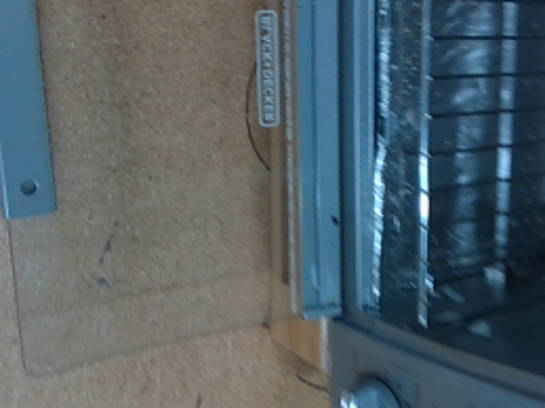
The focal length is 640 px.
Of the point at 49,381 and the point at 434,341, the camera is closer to the point at 434,341.
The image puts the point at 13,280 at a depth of 14.0 inches.
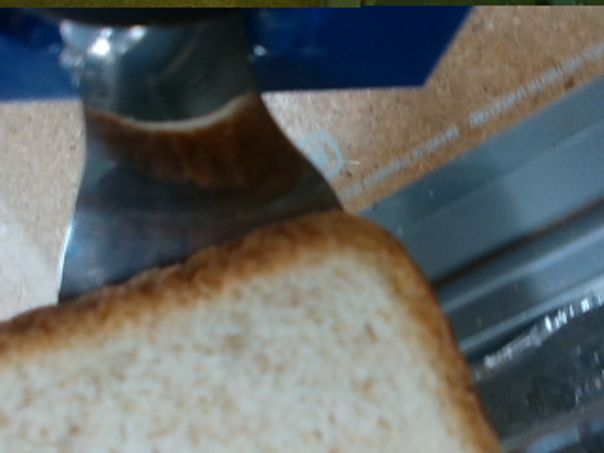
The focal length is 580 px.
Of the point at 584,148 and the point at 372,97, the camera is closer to the point at 584,148.
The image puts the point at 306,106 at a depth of 7.8 inches.
